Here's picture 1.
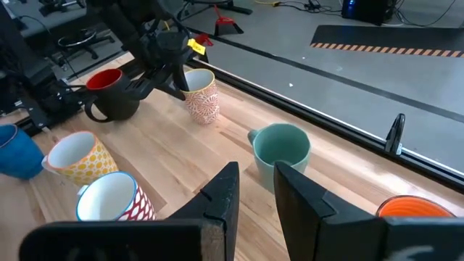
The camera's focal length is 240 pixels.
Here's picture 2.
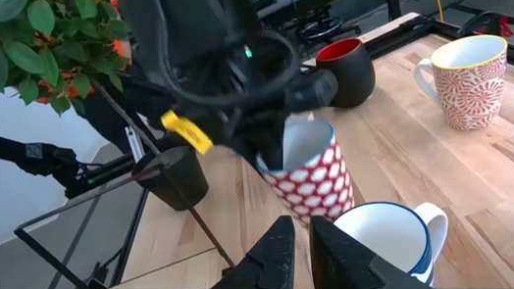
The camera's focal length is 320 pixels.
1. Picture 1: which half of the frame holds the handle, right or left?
Left.
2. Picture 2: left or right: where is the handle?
Right.
